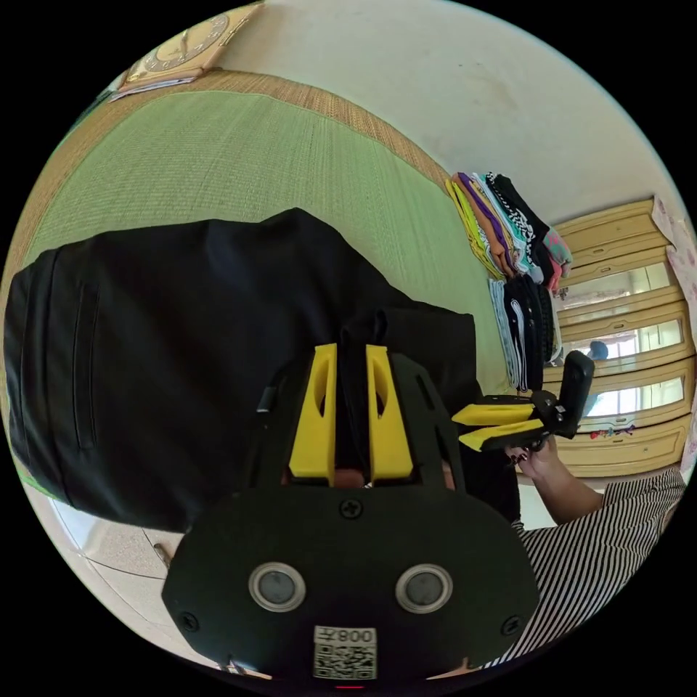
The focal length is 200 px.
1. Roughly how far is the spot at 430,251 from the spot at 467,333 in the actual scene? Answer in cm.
25.0 cm
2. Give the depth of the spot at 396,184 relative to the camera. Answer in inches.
18.5 in
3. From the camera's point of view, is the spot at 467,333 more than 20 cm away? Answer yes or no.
yes
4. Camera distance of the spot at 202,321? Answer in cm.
18.9 cm
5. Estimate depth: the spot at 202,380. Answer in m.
0.184 m
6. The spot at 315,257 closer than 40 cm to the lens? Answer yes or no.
yes
